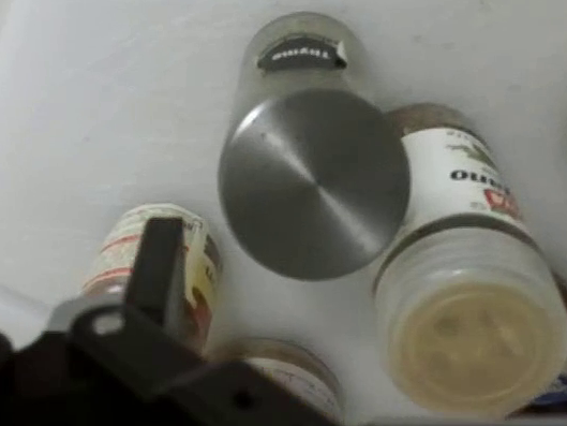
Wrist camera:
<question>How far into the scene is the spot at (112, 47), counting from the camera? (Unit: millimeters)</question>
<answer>264</answer>
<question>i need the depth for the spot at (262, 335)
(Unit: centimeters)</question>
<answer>32</answer>
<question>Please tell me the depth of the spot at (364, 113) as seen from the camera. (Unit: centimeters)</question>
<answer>18</answer>
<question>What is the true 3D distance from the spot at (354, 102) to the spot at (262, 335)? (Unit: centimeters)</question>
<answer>16</answer>
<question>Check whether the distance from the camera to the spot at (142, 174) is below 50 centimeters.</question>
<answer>yes</answer>
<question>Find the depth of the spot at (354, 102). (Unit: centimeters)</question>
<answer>18</answer>
